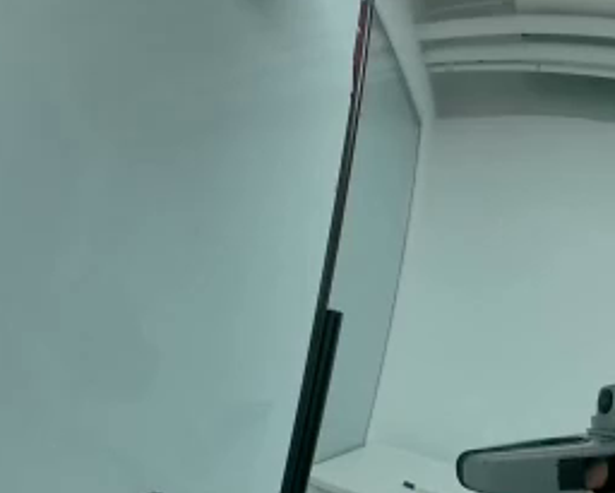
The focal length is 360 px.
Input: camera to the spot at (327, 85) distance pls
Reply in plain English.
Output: Depth: 37.6cm.
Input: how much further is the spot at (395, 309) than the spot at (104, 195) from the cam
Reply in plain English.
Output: Around 143.7cm, I think.
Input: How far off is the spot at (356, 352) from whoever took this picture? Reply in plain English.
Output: The depth is 122.7cm.
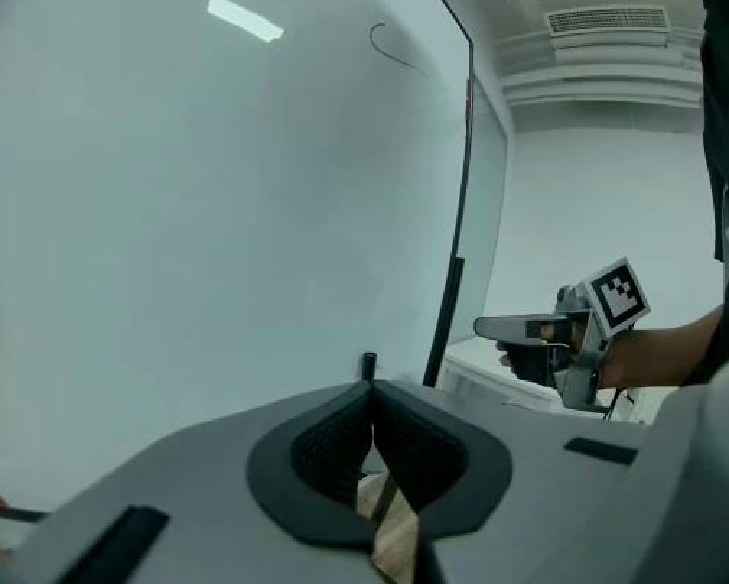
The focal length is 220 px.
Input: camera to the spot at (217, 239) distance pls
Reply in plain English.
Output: Depth: 13.1cm.
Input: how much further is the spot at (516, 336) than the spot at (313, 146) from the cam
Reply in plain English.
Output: Around 5.1cm, I think.
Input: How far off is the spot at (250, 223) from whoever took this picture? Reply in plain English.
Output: The depth is 14.4cm.
